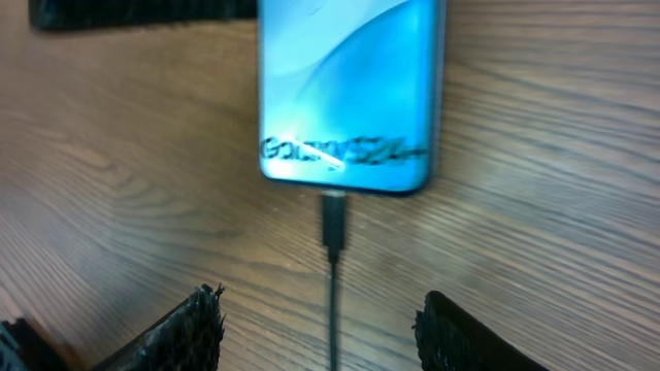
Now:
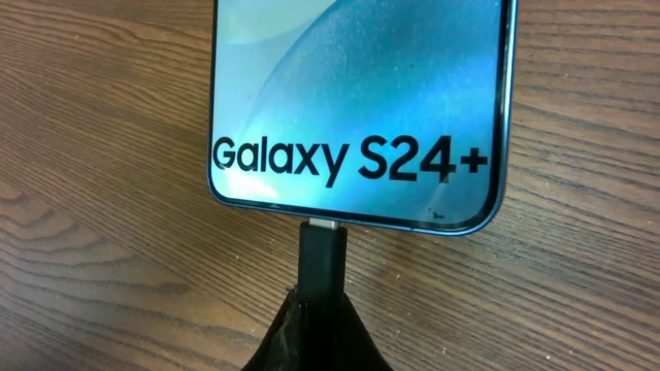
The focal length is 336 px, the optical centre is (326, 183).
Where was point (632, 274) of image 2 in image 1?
[591, 220]
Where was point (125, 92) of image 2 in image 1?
[183, 77]
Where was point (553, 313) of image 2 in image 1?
[523, 251]
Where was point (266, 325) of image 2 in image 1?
[298, 261]
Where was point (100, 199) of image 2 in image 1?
[169, 166]
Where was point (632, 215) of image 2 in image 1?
[596, 172]
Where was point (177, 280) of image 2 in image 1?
[230, 228]
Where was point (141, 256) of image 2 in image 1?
[202, 209]
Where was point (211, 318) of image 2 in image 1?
[257, 256]
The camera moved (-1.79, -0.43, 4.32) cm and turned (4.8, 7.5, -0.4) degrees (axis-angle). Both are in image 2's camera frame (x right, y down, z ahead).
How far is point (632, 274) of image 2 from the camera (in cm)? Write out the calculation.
Same point in image 1: (591, 220)
Lens distortion: small
Without the rotation = (591, 220) rotated by (-4.8, -7.5, 0.4) degrees = (528, 246)
Shift in x = 528 − 632 = -104 px
Pixels from centre = 528 − 326 = 202 px
Depth = (focal length × move right − pixels from centre × move ahead) / shift = (336 × (-1.79) − 202 × 4.32) / (-104) = (-601.44 − 872.64) / (-104) = -1474.08 / (-104) = 14.2 cm
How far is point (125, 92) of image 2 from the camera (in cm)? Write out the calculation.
Same point in image 1: (183, 77)
Lens distortion: small
Without the rotation = (183, 77) rotated by (-4.8, -7.5, 0.4) degrees = (133, 100)
Shift in x = 133 − 125 = 8 px, too small to triangulate
Estimated depth ≈ 26.2 cm
